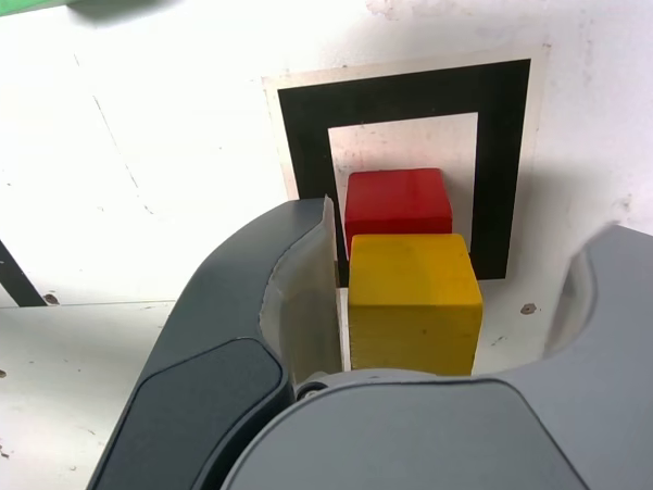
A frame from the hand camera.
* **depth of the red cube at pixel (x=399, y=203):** 0.164 meters
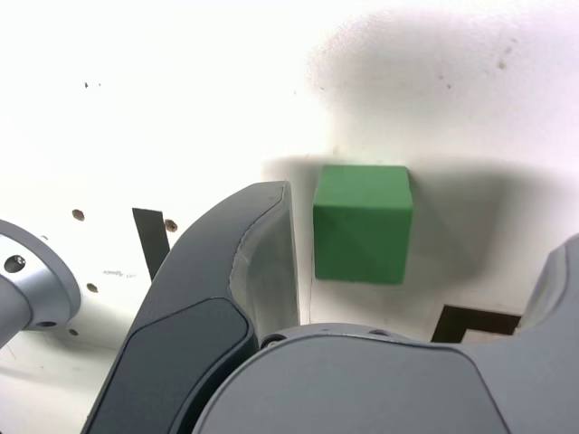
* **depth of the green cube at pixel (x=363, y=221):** 0.136 meters
